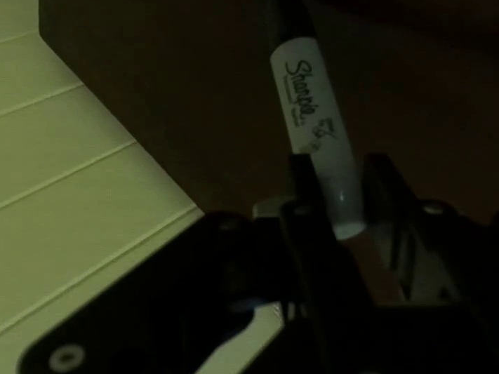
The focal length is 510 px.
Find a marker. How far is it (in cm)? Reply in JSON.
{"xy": [304, 86], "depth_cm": 19.4}
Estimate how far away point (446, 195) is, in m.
0.25
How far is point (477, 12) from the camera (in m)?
0.20
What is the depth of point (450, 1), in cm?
20.8
